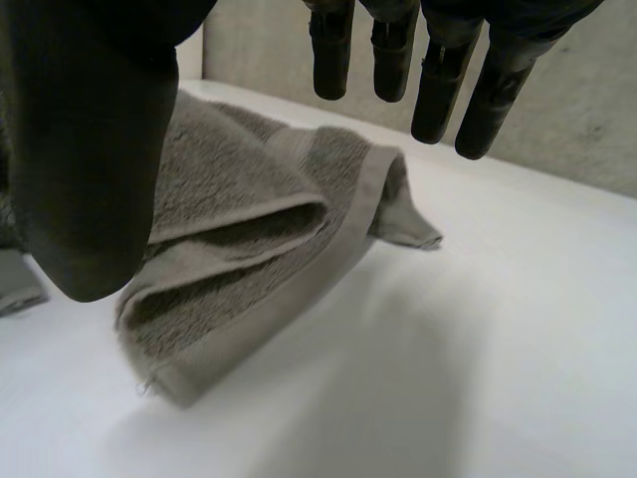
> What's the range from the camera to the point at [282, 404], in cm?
About 18.5 centimetres
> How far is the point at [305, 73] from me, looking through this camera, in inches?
About 30.4 inches
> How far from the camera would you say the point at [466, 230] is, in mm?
About 354 millimetres
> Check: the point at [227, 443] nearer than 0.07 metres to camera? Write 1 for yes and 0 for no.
0
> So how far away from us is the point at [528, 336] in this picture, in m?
About 0.247 metres
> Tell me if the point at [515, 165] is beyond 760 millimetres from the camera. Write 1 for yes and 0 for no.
0
